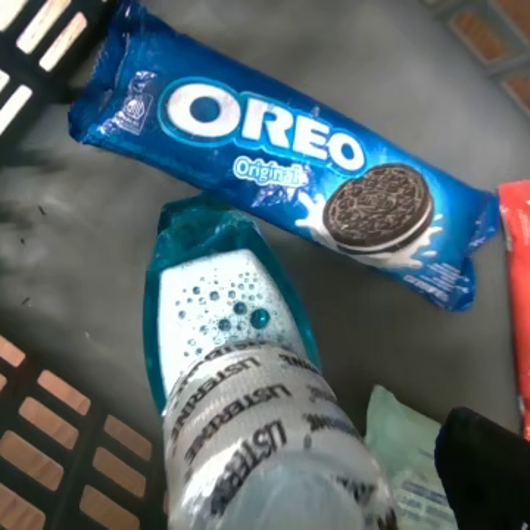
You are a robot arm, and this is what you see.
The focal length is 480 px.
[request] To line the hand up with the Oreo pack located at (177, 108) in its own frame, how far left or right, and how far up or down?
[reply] left by 0.012 metres; up by 0.044 metres
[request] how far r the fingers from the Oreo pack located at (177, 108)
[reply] 0.138 metres
